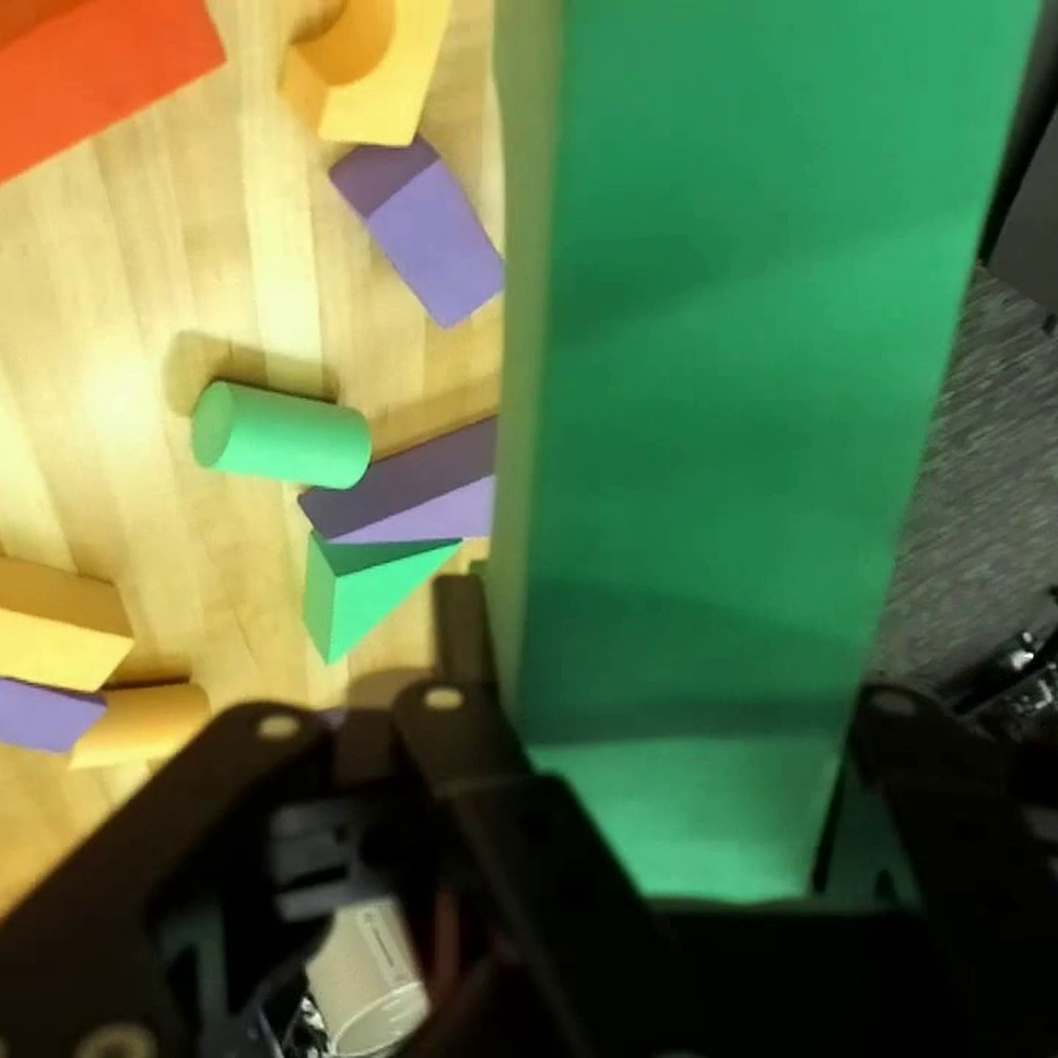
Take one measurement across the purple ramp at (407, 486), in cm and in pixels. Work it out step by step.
Physical span ≈ 4.7 cm
Opposite edges: (395, 455), (428, 539)
Span in the image = √((428 - 395)² + (539 - 455)²) = 90 px
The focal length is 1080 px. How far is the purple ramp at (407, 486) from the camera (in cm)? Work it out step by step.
Distance = focal length · physical span / span in the image = 1080 · 4.7 / 90 = 56.4 cm
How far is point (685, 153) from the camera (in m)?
0.095
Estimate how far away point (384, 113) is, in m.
0.376
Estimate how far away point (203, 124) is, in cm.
39.0
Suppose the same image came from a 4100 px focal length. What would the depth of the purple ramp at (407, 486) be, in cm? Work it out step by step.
Distance = focal length · physical span / span in the image = 4100 · 4.7 / 90 = 214.1 cm
